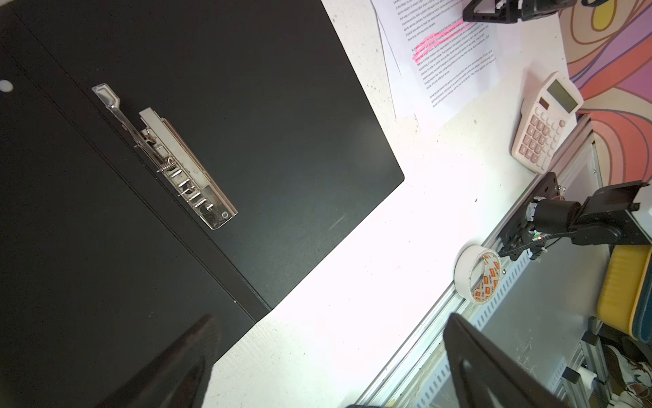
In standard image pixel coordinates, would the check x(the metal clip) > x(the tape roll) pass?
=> no
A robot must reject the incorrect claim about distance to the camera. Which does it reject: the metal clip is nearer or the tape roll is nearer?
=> the tape roll is nearer
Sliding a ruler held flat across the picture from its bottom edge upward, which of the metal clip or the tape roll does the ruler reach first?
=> the tape roll
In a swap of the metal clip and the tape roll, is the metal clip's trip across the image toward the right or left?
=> right
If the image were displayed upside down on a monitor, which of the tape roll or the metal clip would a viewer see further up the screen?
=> the tape roll
